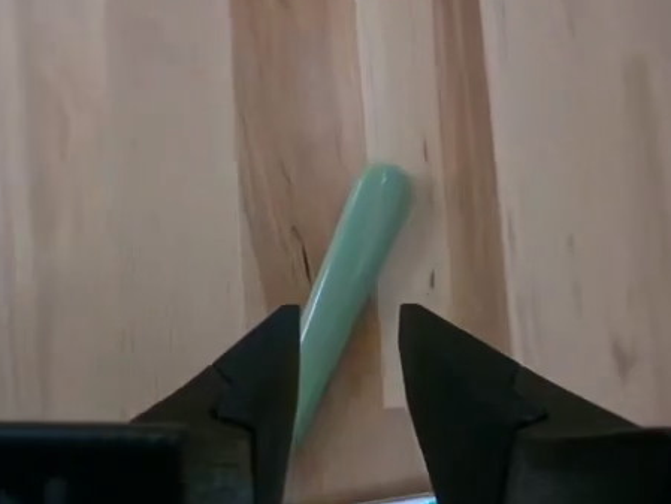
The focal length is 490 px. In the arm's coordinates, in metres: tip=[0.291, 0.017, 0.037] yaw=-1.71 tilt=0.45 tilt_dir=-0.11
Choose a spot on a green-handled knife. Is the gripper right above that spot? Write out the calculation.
Green-handled knife: pixel (339, 287)
Where the gripper would land: (347, 317)
Gap right in the image ≈ -0.002 m
Gap up in the image ≈ 0.010 m
Image right, in the arm's axes = (cos(yaw), sin(yaw)) = (cos(-1.71), sin(-1.71)) = (-0.139, -0.990)
Image up, in the arm's axes = (-sin(yaw), cos(yaw)) = (0.990, -0.139)
Move = gap right * image right + gap up * image up = -0.002 * (-0.139, -0.990) + 0.010 * (0.990, -0.139) = (0.010, 0.001) m
Goal = tip + move = (0.291, 0.017) + (0.010, 0.001) = (0.301, 0.018) m
Length of the move = sqrt(0.010^2 + 0.001^2) = 0.010 m
Lined up (within 0.02 m)? 0.010 < 0.02, so yes
